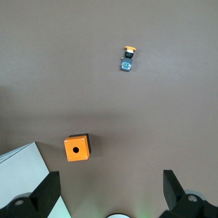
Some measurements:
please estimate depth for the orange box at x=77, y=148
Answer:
62.6 centimeters
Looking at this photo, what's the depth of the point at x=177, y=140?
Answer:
63.1 centimeters
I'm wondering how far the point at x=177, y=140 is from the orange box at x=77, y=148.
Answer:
36.2 centimeters
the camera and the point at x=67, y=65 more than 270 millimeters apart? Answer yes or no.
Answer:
yes
